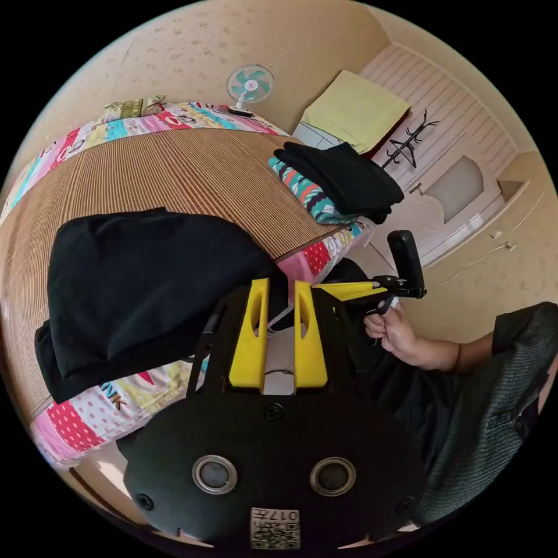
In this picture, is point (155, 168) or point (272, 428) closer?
point (272, 428)

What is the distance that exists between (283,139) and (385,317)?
1099mm

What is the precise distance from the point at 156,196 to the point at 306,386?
0.40m

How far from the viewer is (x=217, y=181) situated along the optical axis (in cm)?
35.3

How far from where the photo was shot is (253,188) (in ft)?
1.32

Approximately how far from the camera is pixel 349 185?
1.280ft

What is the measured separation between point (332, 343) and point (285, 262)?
0.26 m

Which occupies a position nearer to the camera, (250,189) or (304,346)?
(304,346)

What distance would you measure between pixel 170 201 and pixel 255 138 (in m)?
0.67

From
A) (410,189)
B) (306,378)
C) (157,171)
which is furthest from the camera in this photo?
(410,189)

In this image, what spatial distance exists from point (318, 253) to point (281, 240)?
0.10m

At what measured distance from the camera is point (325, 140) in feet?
4.33

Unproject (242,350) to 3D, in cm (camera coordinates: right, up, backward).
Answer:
(-1.9, -3.1, -7.2)

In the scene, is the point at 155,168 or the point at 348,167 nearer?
the point at 155,168

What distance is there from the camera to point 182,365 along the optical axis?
0.566ft

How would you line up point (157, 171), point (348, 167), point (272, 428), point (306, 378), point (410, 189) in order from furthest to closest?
point (410, 189)
point (348, 167)
point (157, 171)
point (306, 378)
point (272, 428)

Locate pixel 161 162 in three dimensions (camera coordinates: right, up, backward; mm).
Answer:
(-332, 337, -301)

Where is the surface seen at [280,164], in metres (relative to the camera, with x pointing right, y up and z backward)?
(-0.005, 0.413, -0.474)

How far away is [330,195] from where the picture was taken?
40.6 centimetres

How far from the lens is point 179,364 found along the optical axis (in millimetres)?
171

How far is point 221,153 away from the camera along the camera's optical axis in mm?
429

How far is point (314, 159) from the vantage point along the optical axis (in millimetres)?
383

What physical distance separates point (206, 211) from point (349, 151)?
21.71 inches
